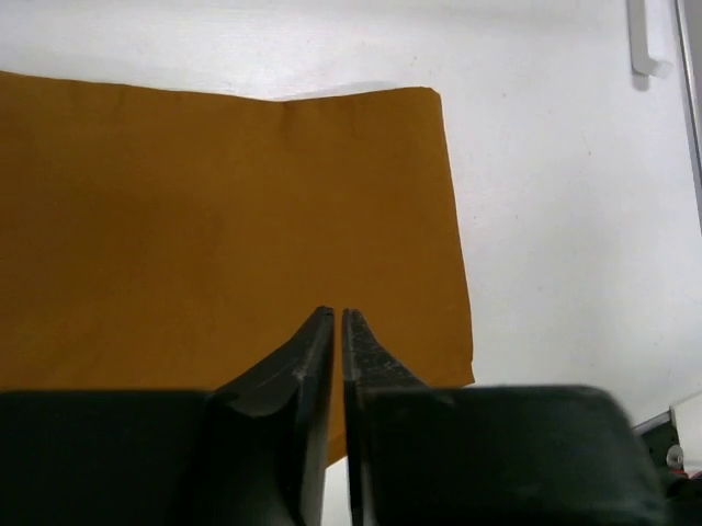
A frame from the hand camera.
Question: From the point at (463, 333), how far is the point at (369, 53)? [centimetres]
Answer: approximately 25.4 cm

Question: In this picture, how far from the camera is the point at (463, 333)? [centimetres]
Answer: approximately 37.1 cm

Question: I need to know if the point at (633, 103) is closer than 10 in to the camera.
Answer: no

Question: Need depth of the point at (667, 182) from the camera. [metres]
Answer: approximately 0.513 m

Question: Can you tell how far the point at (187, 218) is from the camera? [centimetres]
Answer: approximately 28.5 cm

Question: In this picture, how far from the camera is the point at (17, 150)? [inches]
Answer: approximately 10.2 in

